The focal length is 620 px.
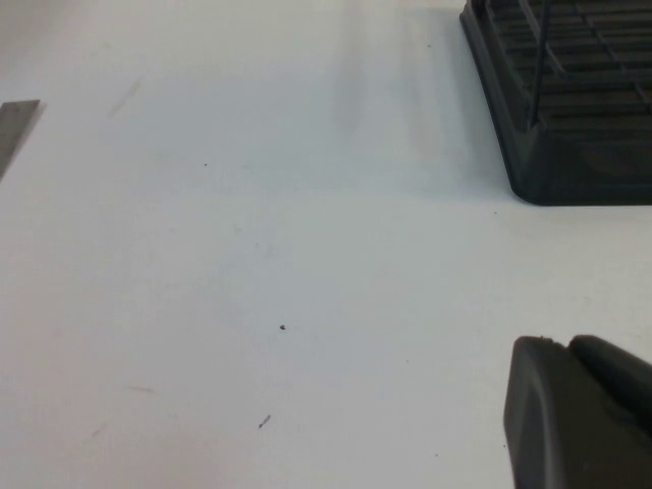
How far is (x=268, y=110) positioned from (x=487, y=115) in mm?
157

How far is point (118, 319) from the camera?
325 millimetres

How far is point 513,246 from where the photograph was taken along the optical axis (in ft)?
1.10

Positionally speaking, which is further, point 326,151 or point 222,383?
point 326,151

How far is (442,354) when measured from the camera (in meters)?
0.29

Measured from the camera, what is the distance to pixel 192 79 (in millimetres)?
498

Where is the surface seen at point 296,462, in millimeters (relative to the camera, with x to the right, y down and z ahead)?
(-13, 88, 258)

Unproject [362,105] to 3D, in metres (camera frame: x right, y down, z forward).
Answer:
(0.025, -0.106, 0.452)

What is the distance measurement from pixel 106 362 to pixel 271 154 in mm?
178

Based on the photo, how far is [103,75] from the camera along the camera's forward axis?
51.2 cm

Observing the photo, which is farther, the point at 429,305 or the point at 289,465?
the point at 429,305

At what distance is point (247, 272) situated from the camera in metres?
0.34

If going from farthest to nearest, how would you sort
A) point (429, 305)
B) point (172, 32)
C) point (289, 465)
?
point (172, 32) > point (429, 305) > point (289, 465)

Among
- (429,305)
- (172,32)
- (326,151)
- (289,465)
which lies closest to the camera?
(289,465)

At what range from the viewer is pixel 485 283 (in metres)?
0.32

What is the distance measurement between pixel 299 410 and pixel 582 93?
26.3 centimetres

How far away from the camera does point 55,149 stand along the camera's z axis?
44.2cm

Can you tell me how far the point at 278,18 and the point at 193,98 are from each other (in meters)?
0.14

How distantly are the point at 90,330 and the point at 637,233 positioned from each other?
0.959 ft

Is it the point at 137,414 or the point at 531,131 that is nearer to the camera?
the point at 137,414

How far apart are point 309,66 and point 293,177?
0.14 meters

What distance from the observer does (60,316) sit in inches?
13.02

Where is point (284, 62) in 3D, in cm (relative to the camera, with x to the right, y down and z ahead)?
(-3.6, -15.4, 50.7)
